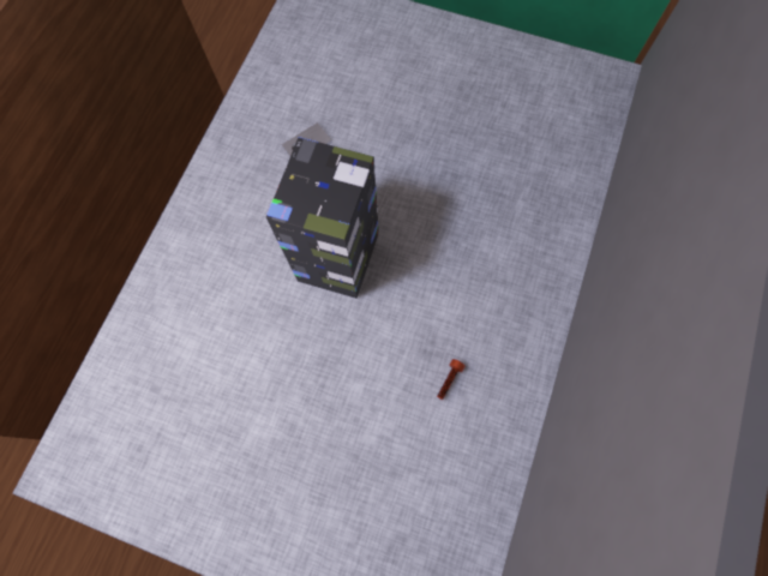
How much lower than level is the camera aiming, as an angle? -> 72°
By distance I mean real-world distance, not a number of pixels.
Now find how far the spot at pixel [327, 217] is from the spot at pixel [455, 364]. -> 31 cm
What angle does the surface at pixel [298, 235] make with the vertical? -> 0°
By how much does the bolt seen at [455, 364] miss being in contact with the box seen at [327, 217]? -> 18 cm
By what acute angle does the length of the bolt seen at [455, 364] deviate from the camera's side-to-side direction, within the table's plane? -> 60°
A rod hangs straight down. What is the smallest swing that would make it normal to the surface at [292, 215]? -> 0°
